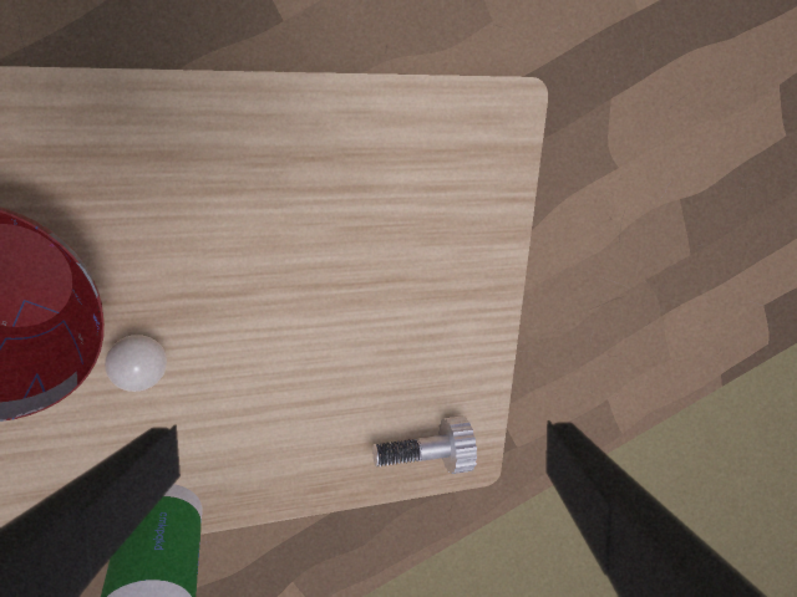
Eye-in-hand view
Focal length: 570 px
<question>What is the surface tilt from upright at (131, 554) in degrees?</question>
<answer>0°</answer>
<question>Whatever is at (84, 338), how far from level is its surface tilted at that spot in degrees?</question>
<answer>65°</answer>
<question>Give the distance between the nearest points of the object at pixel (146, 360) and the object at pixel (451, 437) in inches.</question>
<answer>7.1 in</answer>
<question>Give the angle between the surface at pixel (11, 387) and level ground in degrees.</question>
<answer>66°</answer>
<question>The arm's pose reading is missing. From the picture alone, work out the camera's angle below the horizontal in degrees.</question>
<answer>62°</answer>
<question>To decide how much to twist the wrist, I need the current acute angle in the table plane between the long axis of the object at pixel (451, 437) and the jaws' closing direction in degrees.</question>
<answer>3°</answer>
